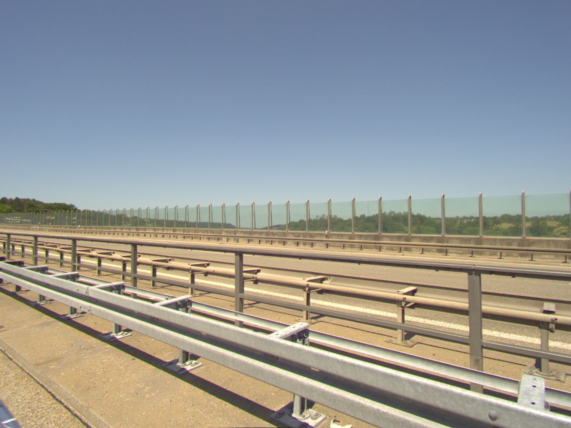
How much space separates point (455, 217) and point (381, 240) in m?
4.78

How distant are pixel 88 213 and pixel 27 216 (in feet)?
98.3

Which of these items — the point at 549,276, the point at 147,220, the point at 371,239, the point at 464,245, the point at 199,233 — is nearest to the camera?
the point at 549,276

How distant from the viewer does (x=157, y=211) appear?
137ft

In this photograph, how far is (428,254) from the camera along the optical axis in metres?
21.8

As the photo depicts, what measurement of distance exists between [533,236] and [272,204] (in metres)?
18.2

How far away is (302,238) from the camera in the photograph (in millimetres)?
28475

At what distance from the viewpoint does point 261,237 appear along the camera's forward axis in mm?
31134

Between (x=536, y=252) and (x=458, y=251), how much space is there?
12.8 ft

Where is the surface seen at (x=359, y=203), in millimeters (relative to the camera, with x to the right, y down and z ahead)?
(5255, -735, 25722)

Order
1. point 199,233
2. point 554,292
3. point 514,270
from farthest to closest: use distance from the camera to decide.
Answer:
1. point 199,233
2. point 514,270
3. point 554,292

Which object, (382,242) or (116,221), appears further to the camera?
(116,221)

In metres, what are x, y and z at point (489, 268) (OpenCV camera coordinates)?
(8.28, 2.15, 15.13)

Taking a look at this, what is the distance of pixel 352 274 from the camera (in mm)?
11820

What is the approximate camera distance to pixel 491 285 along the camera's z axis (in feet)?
33.5

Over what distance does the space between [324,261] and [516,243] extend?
36.7 ft

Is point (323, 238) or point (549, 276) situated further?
point (323, 238)

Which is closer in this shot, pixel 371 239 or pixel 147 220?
pixel 371 239

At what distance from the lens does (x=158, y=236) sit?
38984mm

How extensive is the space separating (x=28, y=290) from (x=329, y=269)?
9487 millimetres

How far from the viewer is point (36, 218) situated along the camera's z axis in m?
68.7

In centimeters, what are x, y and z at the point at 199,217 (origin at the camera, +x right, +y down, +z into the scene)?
(-904, 36, 3684)

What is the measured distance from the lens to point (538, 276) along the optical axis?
1228 cm
